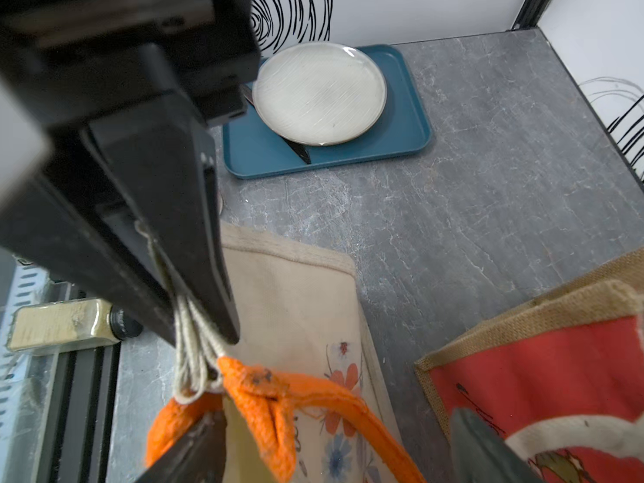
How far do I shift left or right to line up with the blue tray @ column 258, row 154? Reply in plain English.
4.8 inches left, more or less.
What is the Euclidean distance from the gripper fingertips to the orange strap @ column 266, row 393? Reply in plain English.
1.1 inches.
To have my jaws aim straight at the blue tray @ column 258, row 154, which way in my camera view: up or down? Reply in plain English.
Up, in its own frame.
